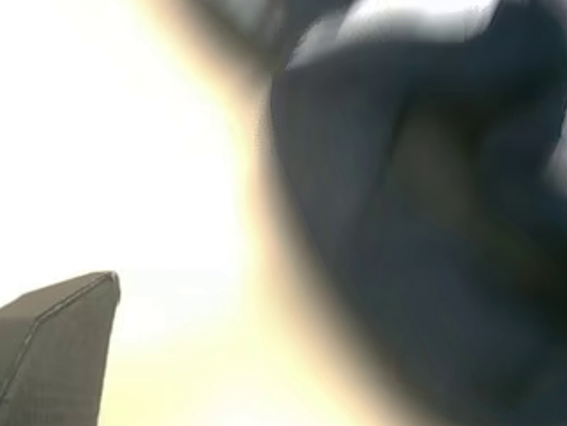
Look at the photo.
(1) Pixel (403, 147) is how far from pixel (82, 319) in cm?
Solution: 12.8
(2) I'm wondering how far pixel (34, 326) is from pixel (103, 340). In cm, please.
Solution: 2.2
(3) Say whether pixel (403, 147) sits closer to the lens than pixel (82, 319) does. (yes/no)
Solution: No
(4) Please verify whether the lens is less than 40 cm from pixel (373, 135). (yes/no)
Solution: Yes
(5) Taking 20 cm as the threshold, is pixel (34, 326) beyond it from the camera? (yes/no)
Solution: No
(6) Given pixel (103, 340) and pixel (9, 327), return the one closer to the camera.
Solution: pixel (9, 327)
